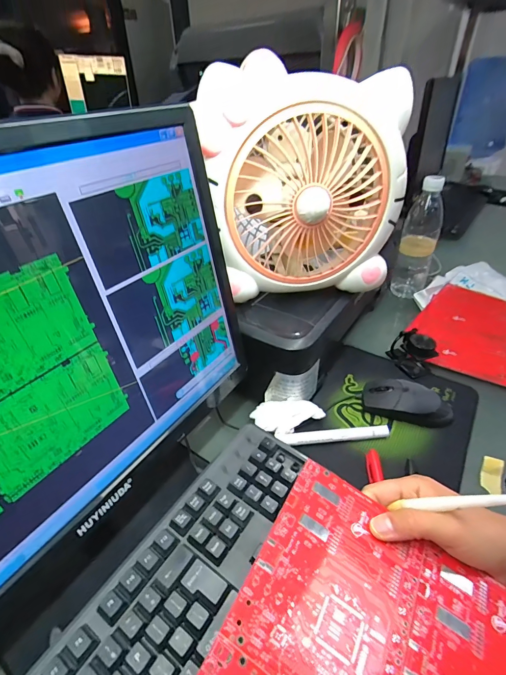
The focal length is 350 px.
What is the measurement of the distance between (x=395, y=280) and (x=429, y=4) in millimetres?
1073

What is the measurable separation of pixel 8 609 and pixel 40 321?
9.17 inches

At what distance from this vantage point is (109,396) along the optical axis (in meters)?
0.291

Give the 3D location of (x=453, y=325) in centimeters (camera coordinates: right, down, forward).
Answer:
(35.1, -2.1, 61.0)

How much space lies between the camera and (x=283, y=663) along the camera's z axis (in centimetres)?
20.3

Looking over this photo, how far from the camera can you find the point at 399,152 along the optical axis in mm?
396

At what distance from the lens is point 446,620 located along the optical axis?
9.08 inches

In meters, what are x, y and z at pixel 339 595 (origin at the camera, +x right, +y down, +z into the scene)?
(0.057, 0.171, 0.231)

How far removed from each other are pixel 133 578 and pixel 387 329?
0.693 m

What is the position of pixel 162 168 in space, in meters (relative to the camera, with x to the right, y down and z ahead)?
(-0.076, -0.141, 0.291)

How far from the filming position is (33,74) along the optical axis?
1.110m

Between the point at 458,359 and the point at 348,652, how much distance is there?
1.495 feet

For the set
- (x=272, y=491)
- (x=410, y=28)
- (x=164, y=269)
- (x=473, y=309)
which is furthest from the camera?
(x=410, y=28)

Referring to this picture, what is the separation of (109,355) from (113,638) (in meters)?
0.210

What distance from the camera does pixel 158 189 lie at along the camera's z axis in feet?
0.951

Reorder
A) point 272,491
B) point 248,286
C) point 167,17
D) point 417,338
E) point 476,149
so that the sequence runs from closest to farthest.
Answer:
point 272,491, point 248,286, point 417,338, point 476,149, point 167,17

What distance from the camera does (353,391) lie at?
1.659ft

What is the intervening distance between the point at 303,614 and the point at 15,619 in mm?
235

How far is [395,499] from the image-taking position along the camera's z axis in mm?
278

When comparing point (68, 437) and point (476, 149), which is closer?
point (68, 437)

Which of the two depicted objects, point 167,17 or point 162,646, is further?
point 167,17

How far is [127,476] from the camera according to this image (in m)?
0.322

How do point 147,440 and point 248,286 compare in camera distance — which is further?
point 248,286
